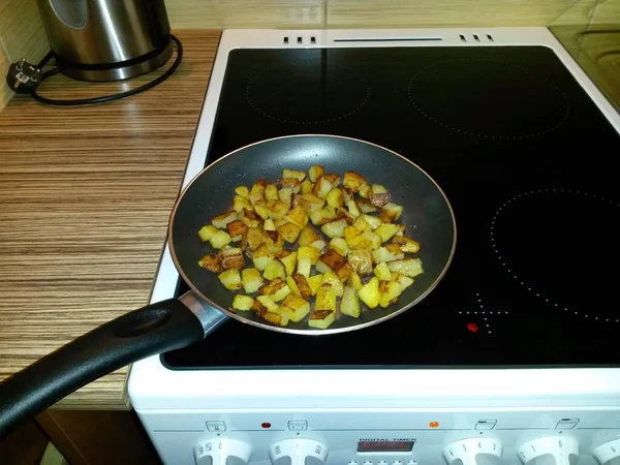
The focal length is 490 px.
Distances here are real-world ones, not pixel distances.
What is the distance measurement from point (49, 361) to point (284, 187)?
354mm

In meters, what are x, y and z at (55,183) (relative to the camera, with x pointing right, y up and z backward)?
(-0.34, 0.06, -0.64)

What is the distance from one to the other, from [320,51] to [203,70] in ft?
0.72

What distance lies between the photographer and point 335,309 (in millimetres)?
512

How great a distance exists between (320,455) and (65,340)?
0.27 m

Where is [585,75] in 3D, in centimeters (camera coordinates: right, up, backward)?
(48, 27, -84)

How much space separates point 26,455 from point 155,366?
554 mm

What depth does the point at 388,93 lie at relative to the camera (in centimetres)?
80

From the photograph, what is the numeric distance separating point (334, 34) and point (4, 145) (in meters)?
0.60

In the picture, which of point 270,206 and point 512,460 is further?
point 270,206

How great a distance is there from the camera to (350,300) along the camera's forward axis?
0.51m

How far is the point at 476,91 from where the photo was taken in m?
0.80

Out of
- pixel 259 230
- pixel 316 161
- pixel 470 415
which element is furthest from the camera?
pixel 316 161

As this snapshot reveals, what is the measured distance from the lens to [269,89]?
814mm

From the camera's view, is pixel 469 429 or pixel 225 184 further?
pixel 225 184

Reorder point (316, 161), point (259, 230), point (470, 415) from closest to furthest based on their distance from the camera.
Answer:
point (470, 415), point (259, 230), point (316, 161)

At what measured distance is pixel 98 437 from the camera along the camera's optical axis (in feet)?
1.81

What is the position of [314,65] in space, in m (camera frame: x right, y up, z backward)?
(0.01, 0.30, -0.87)

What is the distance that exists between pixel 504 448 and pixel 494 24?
82 cm

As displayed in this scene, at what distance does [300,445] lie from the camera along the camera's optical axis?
0.48 metres

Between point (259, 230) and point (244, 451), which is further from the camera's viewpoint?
point (259, 230)

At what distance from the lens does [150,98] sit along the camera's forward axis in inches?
31.3

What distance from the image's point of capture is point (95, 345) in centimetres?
38
